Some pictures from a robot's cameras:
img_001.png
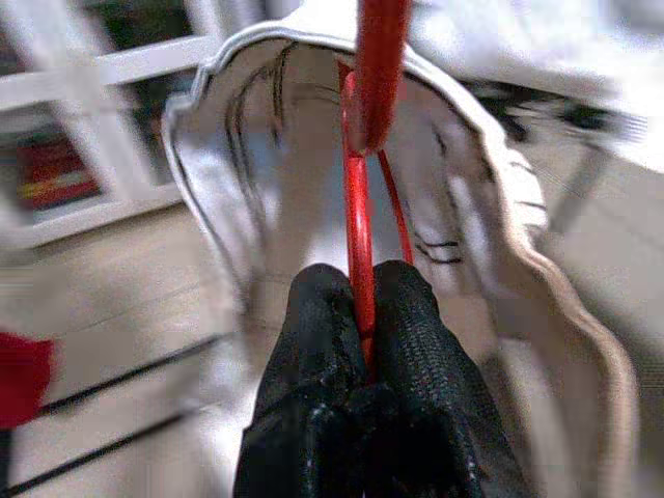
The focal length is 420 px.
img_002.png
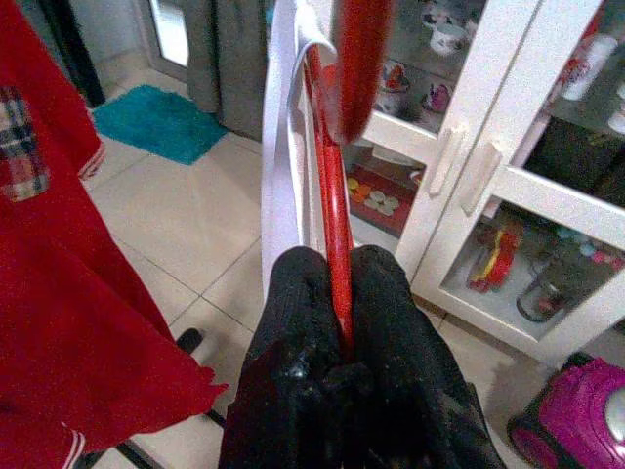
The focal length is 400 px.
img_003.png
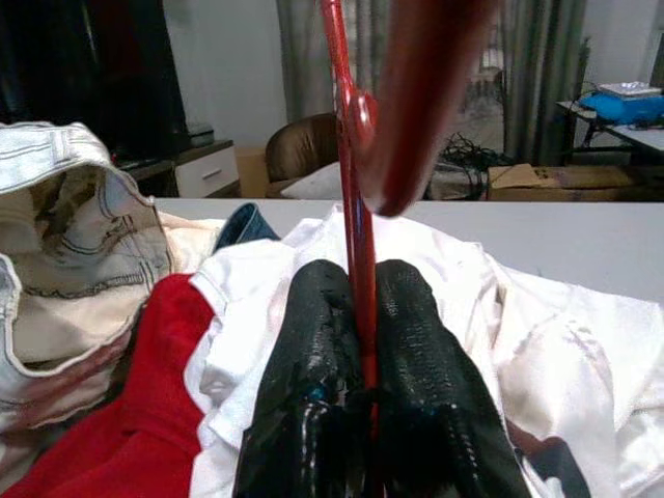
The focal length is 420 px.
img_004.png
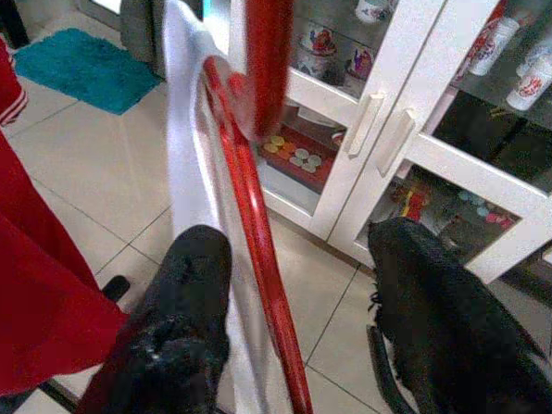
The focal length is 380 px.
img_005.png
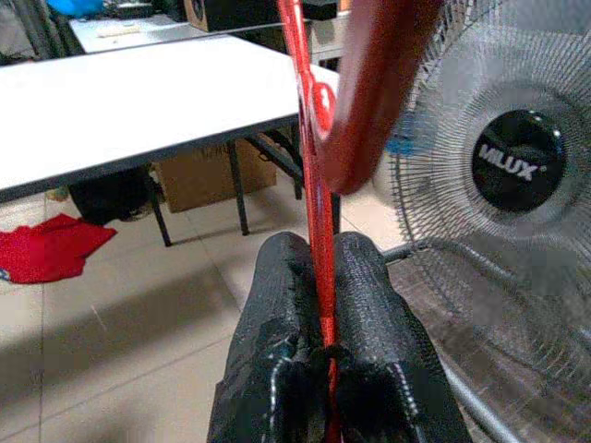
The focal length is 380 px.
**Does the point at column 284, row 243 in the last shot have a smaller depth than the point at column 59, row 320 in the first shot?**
yep

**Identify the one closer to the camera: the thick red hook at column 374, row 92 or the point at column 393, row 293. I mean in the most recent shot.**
thick red hook at column 374, row 92

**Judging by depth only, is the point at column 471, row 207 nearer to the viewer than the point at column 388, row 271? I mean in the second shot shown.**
nope

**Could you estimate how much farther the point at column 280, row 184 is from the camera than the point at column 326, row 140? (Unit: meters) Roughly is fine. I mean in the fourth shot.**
0.18

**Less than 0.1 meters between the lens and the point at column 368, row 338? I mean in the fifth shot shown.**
yep

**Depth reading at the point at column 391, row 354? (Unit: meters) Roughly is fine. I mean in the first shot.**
0.07

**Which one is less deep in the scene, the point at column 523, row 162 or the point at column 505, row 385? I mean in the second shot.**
point at column 523, row 162

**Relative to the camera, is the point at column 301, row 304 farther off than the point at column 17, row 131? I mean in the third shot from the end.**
nope

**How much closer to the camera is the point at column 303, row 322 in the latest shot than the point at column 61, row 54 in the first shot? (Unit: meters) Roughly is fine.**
0.83

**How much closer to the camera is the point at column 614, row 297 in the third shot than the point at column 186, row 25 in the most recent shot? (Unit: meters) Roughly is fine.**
0.82

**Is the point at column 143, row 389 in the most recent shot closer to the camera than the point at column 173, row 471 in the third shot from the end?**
nope

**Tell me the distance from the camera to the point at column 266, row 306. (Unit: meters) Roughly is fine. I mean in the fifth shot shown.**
0.07

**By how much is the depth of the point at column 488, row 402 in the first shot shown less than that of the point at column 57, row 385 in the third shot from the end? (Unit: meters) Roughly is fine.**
0.19

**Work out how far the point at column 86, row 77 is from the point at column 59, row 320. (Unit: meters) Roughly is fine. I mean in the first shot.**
0.55

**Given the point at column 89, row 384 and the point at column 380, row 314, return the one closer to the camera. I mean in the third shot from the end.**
point at column 380, row 314

